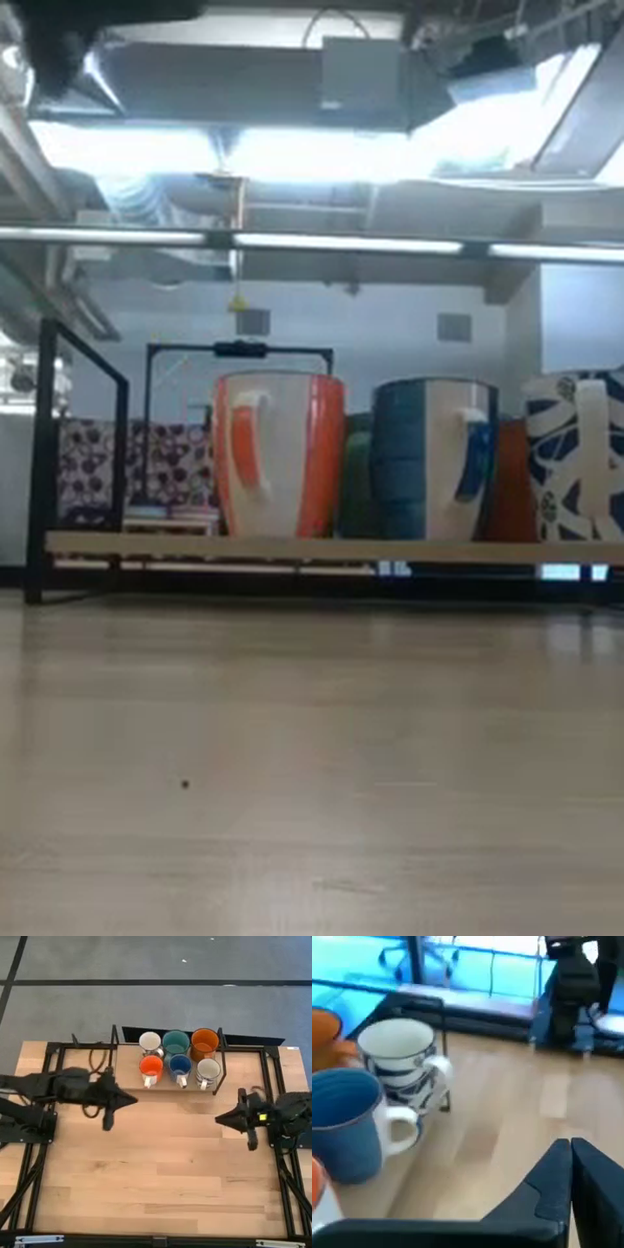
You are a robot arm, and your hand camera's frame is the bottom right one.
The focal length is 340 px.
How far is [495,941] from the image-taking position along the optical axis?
3.103m

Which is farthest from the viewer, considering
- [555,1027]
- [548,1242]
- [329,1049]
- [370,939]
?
[370,939]

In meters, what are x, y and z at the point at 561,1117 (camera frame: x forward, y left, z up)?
(0.509, -0.145, -0.041)

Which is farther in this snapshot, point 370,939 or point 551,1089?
point 370,939

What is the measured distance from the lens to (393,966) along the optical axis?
10.074 feet

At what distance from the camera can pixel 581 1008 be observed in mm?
642

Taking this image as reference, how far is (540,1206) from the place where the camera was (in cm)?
6.1

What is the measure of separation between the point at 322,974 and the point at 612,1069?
113.74 inches

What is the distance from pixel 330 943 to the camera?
3436mm

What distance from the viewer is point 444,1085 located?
440 millimetres

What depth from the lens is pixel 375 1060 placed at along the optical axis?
38.2 centimetres

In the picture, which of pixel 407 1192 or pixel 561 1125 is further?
pixel 561 1125

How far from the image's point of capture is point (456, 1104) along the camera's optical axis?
53.8cm

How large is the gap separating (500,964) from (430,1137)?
9.278 ft

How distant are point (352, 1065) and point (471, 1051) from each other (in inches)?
10.08

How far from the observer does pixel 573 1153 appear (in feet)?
0.291

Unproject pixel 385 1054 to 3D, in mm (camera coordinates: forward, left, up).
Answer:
(391, 86, 41)

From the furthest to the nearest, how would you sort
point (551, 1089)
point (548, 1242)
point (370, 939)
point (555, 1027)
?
point (370, 939), point (555, 1027), point (551, 1089), point (548, 1242)

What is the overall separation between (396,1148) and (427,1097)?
0.077 meters

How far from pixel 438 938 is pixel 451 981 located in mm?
365

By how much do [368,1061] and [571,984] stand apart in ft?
1.182

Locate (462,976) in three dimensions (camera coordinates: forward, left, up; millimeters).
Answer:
(2803, 32, 941)
